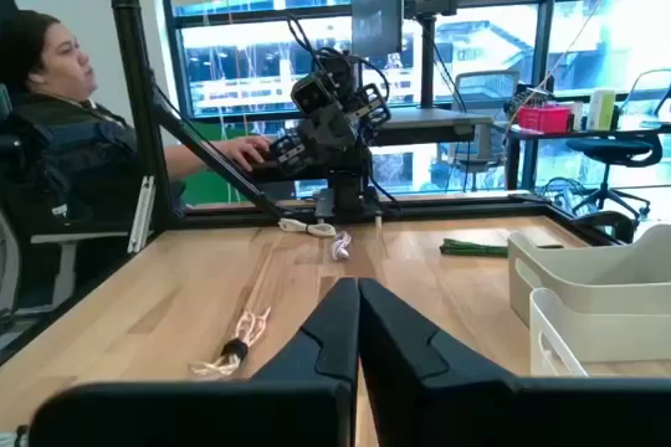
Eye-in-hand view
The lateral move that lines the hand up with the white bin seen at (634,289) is 9.5 inches to the right.
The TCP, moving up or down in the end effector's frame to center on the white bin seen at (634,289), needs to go 4.3 inches down.
